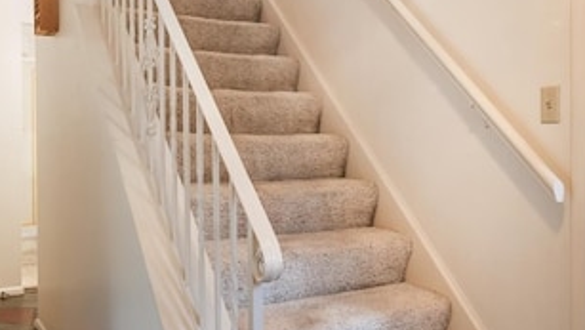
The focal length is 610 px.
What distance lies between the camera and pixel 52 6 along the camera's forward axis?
3.09 meters

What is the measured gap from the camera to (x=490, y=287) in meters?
2.01

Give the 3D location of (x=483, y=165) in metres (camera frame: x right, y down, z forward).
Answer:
(0.64, 0.00, 2.01)

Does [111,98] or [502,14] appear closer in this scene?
[502,14]

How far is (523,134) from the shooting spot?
73.5 inches

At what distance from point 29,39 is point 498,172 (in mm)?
5384

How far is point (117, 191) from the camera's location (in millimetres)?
2134

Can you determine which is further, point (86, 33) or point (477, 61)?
point (86, 33)

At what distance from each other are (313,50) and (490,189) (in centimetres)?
139

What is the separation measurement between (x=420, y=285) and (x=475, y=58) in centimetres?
87

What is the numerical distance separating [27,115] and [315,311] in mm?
5605

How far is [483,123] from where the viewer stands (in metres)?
2.00

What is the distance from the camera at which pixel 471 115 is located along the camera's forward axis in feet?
6.73

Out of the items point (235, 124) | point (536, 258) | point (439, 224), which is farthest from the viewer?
point (235, 124)

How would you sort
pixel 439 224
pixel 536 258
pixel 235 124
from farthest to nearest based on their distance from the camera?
pixel 235 124 > pixel 439 224 > pixel 536 258

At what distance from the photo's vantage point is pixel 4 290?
4620 millimetres

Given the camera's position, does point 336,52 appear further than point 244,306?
Yes

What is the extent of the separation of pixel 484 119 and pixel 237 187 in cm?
98

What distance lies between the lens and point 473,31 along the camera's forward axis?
207 centimetres

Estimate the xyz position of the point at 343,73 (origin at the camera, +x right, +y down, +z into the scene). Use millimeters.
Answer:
(244, -429, 2832)

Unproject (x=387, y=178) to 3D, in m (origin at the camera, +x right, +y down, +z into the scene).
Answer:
(0.40, 0.06, 2.53)

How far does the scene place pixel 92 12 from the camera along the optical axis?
2.61 m

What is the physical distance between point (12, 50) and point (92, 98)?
2510 mm
